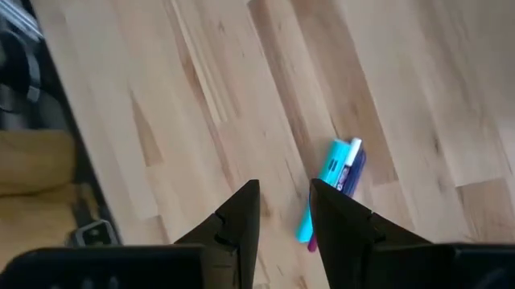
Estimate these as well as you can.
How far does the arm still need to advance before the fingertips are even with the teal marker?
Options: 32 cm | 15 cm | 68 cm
15 cm
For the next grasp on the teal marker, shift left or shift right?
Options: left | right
right
